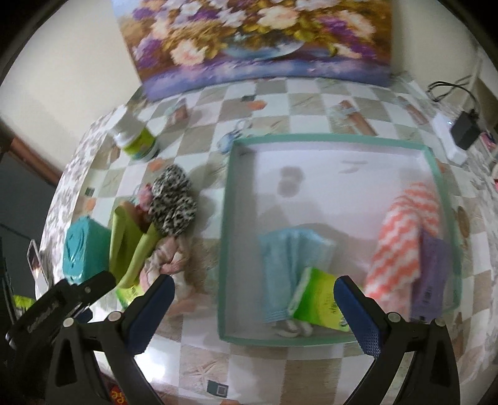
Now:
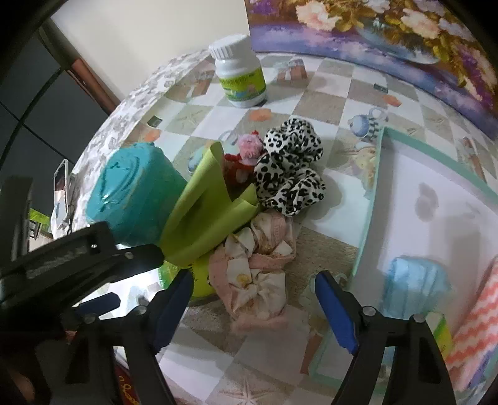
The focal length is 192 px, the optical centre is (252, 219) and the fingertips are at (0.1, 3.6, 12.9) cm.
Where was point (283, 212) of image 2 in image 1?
[170, 233]
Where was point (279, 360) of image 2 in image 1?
[208, 336]
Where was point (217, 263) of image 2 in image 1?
[143, 278]
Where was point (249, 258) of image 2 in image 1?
[159, 268]
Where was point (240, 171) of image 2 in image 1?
[145, 215]
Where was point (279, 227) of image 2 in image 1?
[170, 244]
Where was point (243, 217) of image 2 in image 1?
[148, 245]
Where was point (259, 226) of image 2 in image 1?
[159, 247]
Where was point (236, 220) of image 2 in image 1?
[144, 249]
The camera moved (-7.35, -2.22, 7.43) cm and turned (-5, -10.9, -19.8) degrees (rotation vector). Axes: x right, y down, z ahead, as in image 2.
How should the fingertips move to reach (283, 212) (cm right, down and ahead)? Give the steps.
Match in image 1: (170, 233)
Lens distortion: too large to triangulate
Estimated depth ≈ 14.3 cm
Right of the camera = (x - centre x) * depth / focal length = (283 - 252) * 14.3 / 192 = 2.3 cm
Down from the camera = (y - centre y) * depth / focal length = (212 - 219) * 14.3 / 192 = -0.5 cm
From the fingertips = (right, down, depth) - fingertips = (2.3, -0.5, 14.3) - (0.1, 3.6, 12.9) = (2.2, -4.1, 1.4) cm
Between the fingers? no
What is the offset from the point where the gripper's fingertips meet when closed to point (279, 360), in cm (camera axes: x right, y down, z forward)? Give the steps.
Match in image 1: (208, 336)
Lens distortion: too large to triangulate
Estimated depth ≈ 12.7 cm
Right of the camera ≈ 2.3 cm
Down from the camera ≈ 11.8 cm
From the fingertips = (right, down, depth) - fingertips = (2.3, 11.8, 12.7) - (0.1, 3.6, 12.9) = (2.2, 8.2, -0.2) cm
Between the fingers? no
